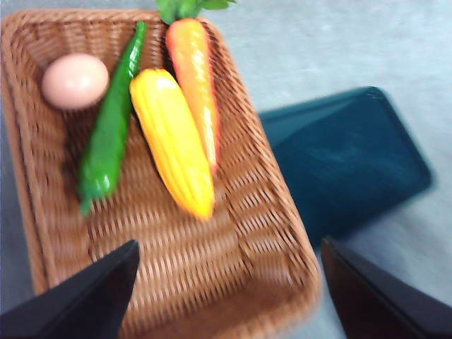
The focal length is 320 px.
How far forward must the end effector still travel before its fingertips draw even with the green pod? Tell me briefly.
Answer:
158 mm ahead.
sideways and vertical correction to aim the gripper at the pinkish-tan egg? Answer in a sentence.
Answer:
Translate 135 mm to the left and 46 mm up.
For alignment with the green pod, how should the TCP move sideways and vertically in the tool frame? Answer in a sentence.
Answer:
Move the gripper 106 mm to the left and 1 mm up.
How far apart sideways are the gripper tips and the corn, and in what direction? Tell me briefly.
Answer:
Estimate: 52 mm to the left.
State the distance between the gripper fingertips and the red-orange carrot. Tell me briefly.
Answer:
Close to 212 mm.
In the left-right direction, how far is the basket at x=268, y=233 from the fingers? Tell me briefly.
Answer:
Best guess: 33 mm to the right.
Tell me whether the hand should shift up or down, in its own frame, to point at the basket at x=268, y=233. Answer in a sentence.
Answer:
To aim directly at the basket at x=268, y=233, the end effector must shift, in its own frame, down.
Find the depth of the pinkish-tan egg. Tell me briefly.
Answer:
276 mm or so.
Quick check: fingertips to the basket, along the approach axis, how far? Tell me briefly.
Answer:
Roughly 145 mm.
